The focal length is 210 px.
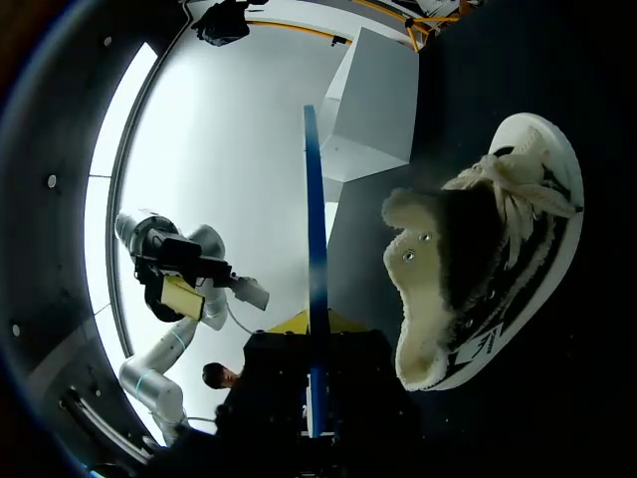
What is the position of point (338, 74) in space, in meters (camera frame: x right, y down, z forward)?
(0.053, -0.462, 0.461)

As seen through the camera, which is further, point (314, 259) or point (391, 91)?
point (391, 91)

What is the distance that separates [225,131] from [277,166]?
1.633ft

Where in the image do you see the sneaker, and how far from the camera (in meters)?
(478,270), 0.075 meters

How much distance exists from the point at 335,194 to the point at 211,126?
43.44 inches

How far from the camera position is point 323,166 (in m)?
0.518

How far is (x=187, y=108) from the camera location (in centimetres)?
116.6

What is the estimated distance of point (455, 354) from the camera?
94 millimetres

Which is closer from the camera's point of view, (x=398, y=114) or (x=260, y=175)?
(x=398, y=114)

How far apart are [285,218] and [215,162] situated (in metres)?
0.689

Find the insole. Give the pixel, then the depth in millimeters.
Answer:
(314, 250), 93 millimeters

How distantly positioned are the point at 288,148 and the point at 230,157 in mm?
435

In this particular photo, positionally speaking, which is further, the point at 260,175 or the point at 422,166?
the point at 260,175

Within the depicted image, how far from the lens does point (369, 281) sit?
1.236 ft

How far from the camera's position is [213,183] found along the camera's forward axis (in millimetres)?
1383

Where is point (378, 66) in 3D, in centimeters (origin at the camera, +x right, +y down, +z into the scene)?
(10.7, -31.2, 27.7)

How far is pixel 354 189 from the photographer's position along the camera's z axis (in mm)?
564

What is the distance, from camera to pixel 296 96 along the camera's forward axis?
1.326 meters

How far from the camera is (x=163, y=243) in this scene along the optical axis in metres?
0.188
